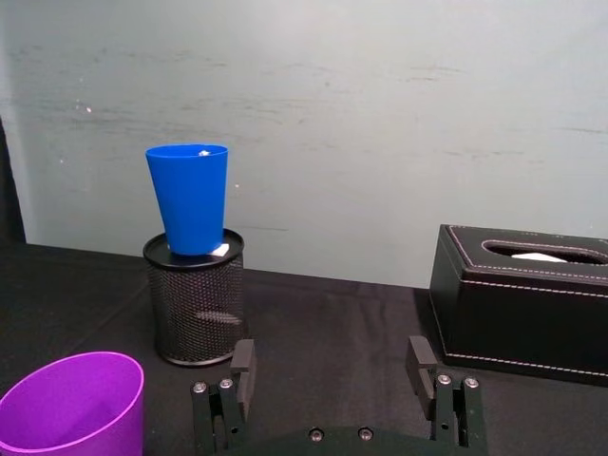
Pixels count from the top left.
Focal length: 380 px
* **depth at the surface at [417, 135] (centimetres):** 71.0
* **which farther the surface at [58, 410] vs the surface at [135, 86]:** surface at [135, 86]
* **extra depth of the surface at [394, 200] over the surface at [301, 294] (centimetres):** 31.0
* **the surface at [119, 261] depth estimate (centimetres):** 51.4
